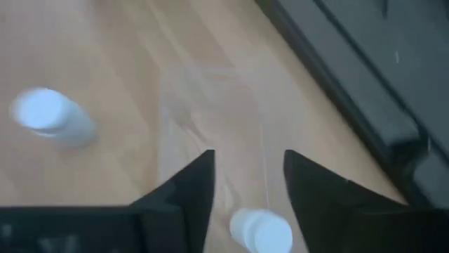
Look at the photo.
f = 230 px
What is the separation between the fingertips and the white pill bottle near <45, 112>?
Looks like 17.6 cm.
